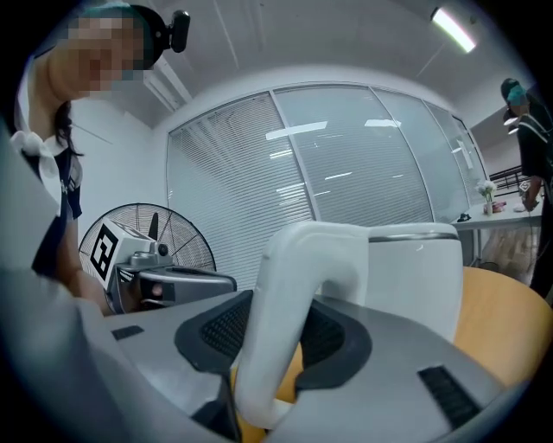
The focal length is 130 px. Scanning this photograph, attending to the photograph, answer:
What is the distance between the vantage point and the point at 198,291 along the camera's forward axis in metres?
0.110

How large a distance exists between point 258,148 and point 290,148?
0.219 m

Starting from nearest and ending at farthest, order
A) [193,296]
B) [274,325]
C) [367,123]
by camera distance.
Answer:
[274,325] → [193,296] → [367,123]

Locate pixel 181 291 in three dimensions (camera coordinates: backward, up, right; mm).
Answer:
(-102, -65, -92)

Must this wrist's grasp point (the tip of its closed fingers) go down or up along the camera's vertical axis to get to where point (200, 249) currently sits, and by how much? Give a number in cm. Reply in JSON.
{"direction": "down", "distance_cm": 9.3}

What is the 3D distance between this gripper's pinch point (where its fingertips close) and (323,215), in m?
0.742

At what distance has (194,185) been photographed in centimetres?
84.2

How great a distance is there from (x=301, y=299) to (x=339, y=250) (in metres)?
0.040

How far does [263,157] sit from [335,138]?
21.02 inches

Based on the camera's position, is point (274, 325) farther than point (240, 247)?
No

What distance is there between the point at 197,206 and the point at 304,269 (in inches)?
37.80

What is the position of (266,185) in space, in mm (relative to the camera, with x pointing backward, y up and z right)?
(-807, 245, -60)

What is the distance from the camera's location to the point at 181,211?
0.841 m

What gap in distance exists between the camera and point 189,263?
0.674 m

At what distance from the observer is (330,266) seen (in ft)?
0.261

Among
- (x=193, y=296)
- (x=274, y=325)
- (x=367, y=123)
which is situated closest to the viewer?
(x=274, y=325)

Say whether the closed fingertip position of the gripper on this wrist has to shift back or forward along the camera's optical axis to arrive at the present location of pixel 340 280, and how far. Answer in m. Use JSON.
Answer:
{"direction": "back", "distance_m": 0.024}

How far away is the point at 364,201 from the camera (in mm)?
760

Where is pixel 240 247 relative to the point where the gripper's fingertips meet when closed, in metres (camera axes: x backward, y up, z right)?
(-0.696, -0.098, -0.217)

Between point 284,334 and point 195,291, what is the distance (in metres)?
0.094

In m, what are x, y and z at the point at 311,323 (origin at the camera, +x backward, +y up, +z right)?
(-0.073, -0.066, 0.024)

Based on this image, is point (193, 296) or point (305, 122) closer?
point (193, 296)

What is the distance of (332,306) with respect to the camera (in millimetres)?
69

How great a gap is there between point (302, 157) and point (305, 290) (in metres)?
0.884

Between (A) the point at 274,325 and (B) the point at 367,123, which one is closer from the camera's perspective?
(A) the point at 274,325

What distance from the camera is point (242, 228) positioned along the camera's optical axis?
0.806 meters

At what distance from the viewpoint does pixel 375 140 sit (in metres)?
0.765
